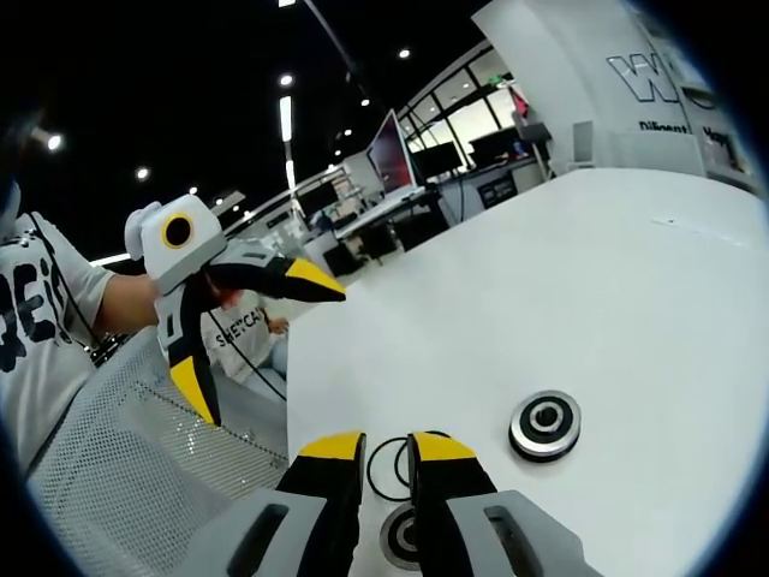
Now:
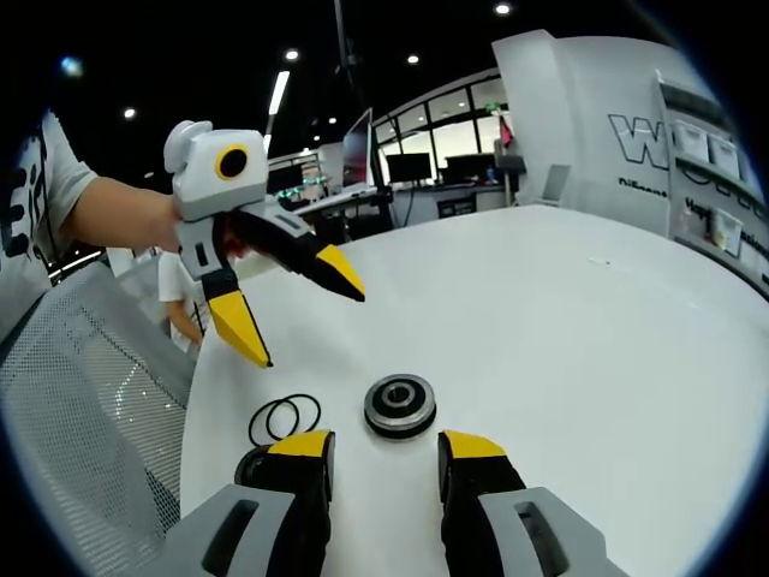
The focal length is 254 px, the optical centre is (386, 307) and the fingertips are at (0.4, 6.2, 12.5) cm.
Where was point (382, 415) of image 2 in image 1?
[530, 439]
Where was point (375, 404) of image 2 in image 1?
[522, 427]
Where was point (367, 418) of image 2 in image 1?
[512, 443]
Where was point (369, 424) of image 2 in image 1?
[514, 449]
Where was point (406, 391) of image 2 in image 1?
[555, 412]
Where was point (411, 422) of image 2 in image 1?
[559, 447]
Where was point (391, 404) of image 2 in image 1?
[539, 428]
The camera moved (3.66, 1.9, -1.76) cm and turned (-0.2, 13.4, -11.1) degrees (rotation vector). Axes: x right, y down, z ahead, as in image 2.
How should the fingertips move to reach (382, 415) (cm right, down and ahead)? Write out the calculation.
Match in image 1: (530, 439)
Lens distortion: too large to triangulate
Estimated depth ≈ 13.2 cm
Right of the camera ≈ -0.2 cm
Down from the camera ≈ 6.0 cm
Offset = (right, down, depth) - fingertips = (-0.2, 6.0, 13.2) - (0.4, 6.2, 12.5) = (-0.6, -0.2, 0.7) cm
Between the fingers? maybe
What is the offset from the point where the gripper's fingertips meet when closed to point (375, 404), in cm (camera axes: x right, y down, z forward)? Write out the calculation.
Match in image 1: (522, 427)
Lens distortion: too large to triangulate
Estimated depth ≈ 13.9 cm
Right of the camera ≈ -0.6 cm
Down from the camera ≈ 5.6 cm
Offset = (right, down, depth) - fingertips = (-0.6, 5.6, 13.9) - (0.4, 6.2, 12.5) = (-1.0, -0.6, 1.4) cm
Between the fingers? maybe
